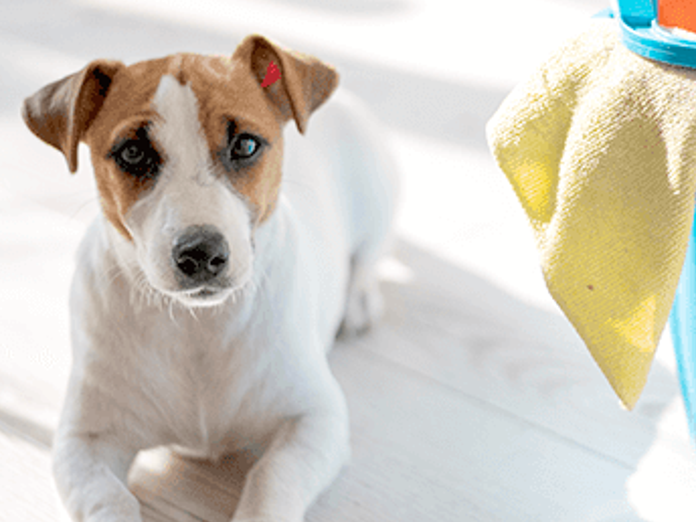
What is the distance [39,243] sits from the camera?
1610 millimetres

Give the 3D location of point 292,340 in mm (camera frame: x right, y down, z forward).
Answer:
(-34, 49, 1204)

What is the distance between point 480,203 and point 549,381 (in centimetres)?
34

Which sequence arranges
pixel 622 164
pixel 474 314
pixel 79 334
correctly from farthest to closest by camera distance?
pixel 474 314 → pixel 79 334 → pixel 622 164

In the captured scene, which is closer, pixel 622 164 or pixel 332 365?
pixel 622 164

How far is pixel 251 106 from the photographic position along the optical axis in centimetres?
114

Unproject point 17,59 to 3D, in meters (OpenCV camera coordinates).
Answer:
(-0.34, -0.21, 2.08)

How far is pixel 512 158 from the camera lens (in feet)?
3.45

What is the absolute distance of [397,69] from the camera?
2.00 meters

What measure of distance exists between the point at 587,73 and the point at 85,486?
396mm

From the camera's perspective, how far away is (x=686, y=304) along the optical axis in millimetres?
1083

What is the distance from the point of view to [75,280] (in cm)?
122

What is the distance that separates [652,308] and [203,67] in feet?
1.01

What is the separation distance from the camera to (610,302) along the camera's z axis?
3.34 feet

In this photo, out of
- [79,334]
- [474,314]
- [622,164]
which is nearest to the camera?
[622,164]

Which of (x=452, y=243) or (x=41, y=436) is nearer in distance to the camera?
(x=41, y=436)

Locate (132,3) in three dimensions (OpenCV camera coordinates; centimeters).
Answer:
(-25, -30, 225)

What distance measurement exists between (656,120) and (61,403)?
56cm

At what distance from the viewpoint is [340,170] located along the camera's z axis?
141 centimetres

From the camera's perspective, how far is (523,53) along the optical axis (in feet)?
6.66

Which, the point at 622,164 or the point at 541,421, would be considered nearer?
the point at 622,164

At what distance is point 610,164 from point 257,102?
25 centimetres

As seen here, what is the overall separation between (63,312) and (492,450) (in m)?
0.39
